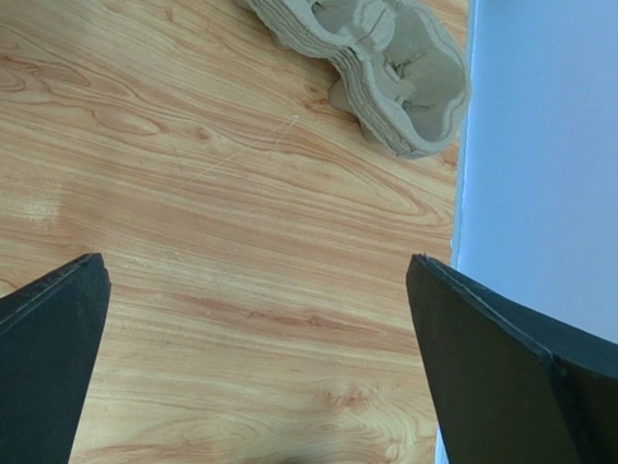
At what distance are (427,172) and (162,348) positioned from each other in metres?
0.29

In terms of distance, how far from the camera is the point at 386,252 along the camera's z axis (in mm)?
462

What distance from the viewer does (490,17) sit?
611mm

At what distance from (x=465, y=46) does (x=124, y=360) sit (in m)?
0.44

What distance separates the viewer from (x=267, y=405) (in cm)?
38.3

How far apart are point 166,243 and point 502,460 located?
0.28 meters

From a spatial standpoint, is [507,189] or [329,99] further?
[507,189]

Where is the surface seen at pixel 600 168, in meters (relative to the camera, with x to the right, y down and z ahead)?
(0.251, -0.055, 0.489)

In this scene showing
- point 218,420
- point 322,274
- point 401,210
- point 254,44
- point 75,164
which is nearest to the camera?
point 75,164

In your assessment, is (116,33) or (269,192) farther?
(269,192)

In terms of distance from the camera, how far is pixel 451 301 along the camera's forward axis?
12.1 cm

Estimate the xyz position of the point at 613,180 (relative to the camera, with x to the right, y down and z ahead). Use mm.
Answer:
(255, -44, 478)

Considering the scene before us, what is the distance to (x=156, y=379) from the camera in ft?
1.10

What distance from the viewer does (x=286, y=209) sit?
1.323ft

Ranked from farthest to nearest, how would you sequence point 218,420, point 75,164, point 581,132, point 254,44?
point 581,132 > point 254,44 > point 218,420 > point 75,164

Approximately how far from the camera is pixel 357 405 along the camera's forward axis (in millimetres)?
432

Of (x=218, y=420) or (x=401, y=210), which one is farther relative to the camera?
(x=401, y=210)

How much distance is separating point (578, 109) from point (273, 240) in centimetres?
31.9

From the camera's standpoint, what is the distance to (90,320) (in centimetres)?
13.2

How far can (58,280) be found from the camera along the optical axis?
117 mm

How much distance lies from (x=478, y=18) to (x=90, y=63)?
1.496 ft

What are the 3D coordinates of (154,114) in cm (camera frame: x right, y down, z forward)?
(-10.1, -7.7, 34.5)

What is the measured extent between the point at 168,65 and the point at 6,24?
0.10 meters
